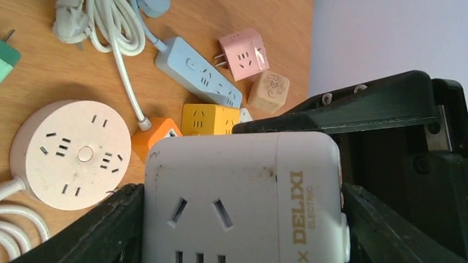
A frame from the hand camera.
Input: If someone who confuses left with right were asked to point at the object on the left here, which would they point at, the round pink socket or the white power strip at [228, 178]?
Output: The white power strip
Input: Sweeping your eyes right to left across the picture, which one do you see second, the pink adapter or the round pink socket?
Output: The round pink socket
